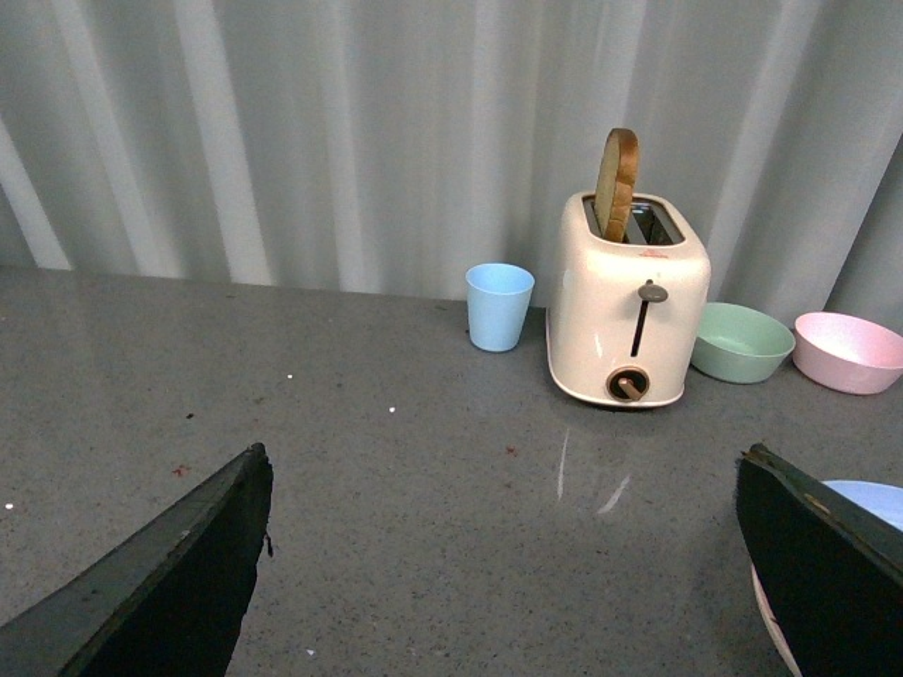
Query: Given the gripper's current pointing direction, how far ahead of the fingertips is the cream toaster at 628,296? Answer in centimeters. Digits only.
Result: 36.8
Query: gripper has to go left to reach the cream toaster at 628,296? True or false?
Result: False.
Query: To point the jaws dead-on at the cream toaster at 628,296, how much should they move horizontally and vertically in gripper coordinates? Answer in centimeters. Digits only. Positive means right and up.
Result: 14.6, -13.8
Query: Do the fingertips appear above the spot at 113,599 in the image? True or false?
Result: True.
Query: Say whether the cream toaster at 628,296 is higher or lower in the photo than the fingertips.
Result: Higher.
